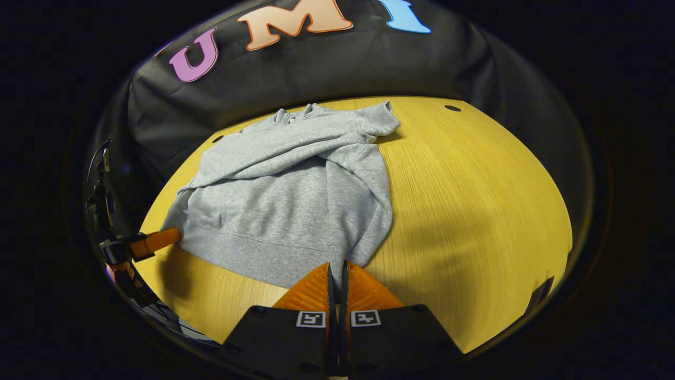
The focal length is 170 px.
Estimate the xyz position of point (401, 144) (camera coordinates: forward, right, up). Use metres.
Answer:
(0.272, 0.112, 0.098)

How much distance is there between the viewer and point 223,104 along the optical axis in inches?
18.46

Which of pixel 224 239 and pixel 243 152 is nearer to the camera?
pixel 224 239

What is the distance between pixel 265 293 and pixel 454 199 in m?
0.251

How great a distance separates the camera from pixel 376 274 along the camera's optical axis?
0.455 feet

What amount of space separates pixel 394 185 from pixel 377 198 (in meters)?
0.037

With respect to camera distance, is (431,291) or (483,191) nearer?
(431,291)

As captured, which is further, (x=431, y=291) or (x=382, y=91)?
(x=382, y=91)

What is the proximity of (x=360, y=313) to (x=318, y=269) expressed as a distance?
68mm

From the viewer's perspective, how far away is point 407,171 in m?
0.224

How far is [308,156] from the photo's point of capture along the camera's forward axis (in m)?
0.243

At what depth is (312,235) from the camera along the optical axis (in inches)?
7.01

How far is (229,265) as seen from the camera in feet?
0.536

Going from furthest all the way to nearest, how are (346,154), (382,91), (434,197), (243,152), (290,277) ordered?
(382,91), (243,152), (346,154), (434,197), (290,277)

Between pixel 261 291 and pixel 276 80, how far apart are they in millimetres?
660

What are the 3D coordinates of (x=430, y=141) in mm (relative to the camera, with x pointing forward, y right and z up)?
(267, 170, 110)

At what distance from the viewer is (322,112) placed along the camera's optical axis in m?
0.375

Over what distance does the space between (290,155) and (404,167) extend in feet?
0.563

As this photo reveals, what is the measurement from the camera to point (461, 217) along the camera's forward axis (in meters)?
0.158

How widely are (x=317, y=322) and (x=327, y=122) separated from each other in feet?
1.181

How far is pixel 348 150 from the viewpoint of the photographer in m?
0.232

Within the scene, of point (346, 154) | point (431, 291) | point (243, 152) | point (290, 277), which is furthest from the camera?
point (243, 152)

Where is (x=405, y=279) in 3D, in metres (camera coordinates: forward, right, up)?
(0.129, 0.062, -0.089)
